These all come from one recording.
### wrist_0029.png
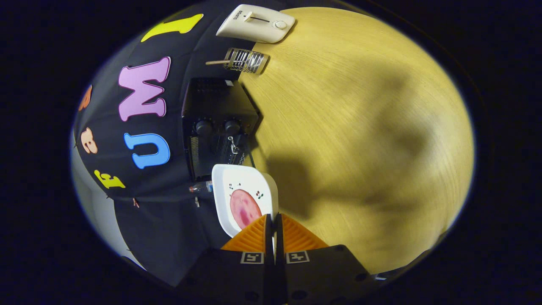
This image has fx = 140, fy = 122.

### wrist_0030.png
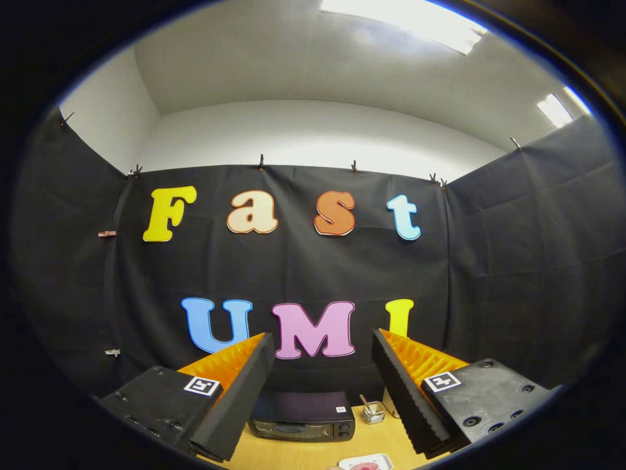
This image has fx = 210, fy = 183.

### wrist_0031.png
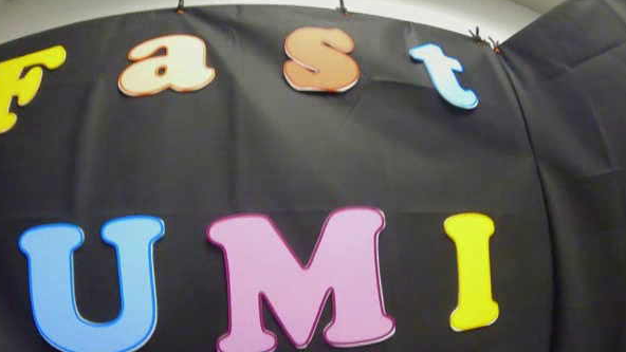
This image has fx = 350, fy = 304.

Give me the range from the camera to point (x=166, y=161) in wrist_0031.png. ~26.0 inches
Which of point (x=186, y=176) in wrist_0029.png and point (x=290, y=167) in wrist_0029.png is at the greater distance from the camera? point (x=186, y=176) in wrist_0029.png
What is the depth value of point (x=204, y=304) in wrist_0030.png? ~30.6 inches
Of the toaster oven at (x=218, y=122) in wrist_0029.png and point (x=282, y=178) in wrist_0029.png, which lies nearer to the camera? the toaster oven at (x=218, y=122) in wrist_0029.png
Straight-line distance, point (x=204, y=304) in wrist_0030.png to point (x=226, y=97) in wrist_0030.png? ~70.0 inches
